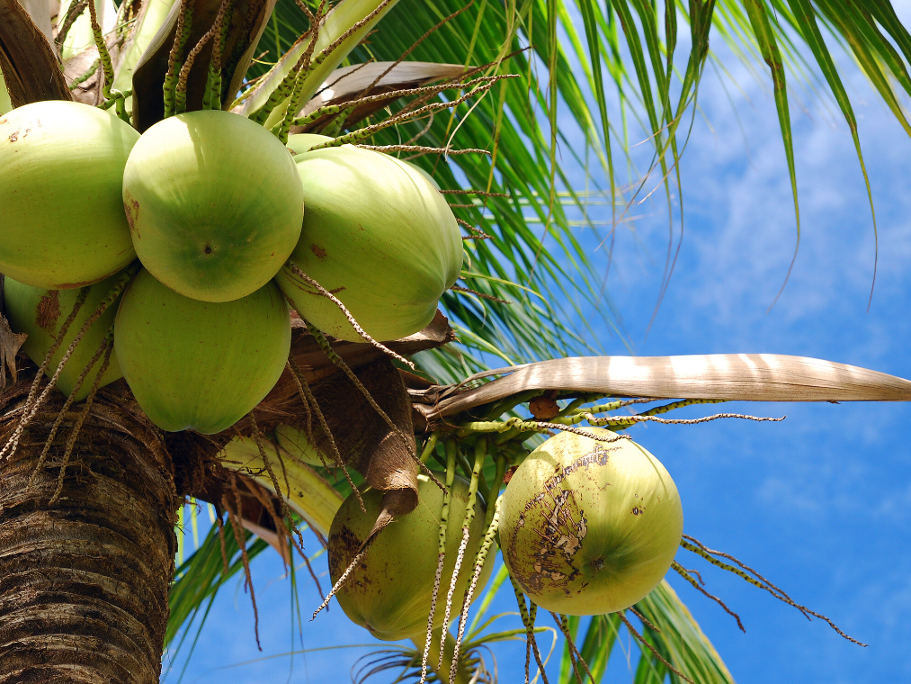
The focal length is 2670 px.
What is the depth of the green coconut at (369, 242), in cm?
280.0
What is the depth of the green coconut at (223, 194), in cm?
271.2
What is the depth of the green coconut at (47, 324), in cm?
292.9
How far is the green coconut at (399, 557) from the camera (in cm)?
312.1
